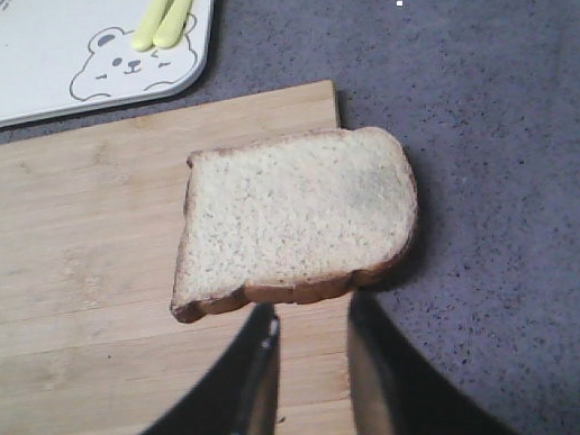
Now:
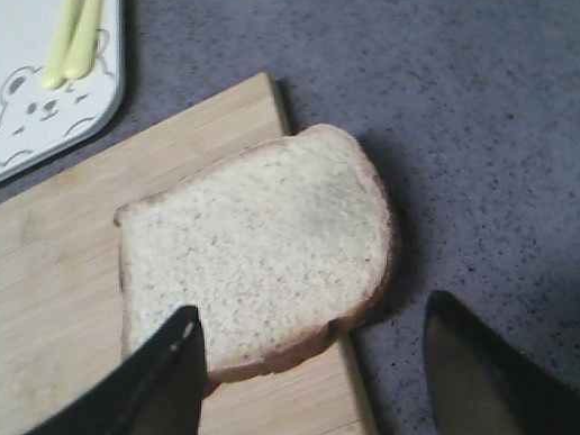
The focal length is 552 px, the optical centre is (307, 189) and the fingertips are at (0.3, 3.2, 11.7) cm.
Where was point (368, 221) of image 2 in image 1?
[399, 206]
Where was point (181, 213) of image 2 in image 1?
[246, 167]
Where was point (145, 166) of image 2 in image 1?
[215, 129]
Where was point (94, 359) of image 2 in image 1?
[145, 263]
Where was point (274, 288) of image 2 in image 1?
[314, 238]
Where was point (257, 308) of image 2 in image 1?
[297, 249]
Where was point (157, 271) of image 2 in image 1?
[218, 205]
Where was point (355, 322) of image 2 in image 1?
[372, 277]
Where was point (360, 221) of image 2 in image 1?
[392, 205]
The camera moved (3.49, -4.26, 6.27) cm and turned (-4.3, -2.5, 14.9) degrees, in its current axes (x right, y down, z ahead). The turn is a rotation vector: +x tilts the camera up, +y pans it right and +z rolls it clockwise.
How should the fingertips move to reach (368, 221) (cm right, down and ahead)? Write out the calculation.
Match in image 1: (399, 206)
Lens distortion: small
With the camera's turn undone = (399, 206) rotated by (4.3, 2.5, -14.9) degrees = (420, 137)
Shift in y = 137 - 221 = -84 px
Pixels from centre = 137 - 189 = -52 px
Depth = (focal length · move down - pixels from centre · move ahead) / shift = (552 · (-4.26) - (-52) · 6.27) / (-84) = (-2351.52 - (-326.04)) / (-84) = -2025.48 / (-84) = 24.1 cm
Right of the camera = (x - centre x) · depth / focal length = (368 - 307) · 24.1 / 552 = 2.7 cm
Down from the camera = (y - centre y) · depth / focal length = (221 - 189) · 24.1 / 552 = 1.4 cm
From the fingertips = (right, down, depth) - fingertips = (2.7, 1.4, 24.1) - (0.3, 3.2, 11.7) = (2.4, -1.8, 12.4) cm
Between the fingers? no
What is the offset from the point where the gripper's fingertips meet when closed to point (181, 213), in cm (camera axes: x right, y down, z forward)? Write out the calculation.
Match in image 1: (246, 167)
Lens distortion: small
With the camera's turn undone = (246, 167) rotated by (4.3, 2.5, -14.9) degrees = (261, 139)
Shift in x = 261 - 181 = 80 px
Pixels from centre = 261 - 307 = -46 px
Depth = (focal length · move right - pixels from centre · move ahead) / shift = (552 · 3.49 - (-46) · 6.27) / 80 = (1926.48 - (-288.42)) / 80 = 2214.9 / 80 = 27.7 cm
Right of the camera = (x - centre x) · depth / focal length = (181 - 307) · 27.7 / 552 = -6.3 cm
Down from the camera = (y - centre y) · depth / focal length = (213 - 189) · 27.7 / 552 = 1.2 cm
From the fingertips = (right, down, depth) - fingertips = (-6.3, 1.2, 27.7) - (0.3, 3.2, 11.7) = (-6.6, -2.0, 16.0) cm
Between the fingers? no
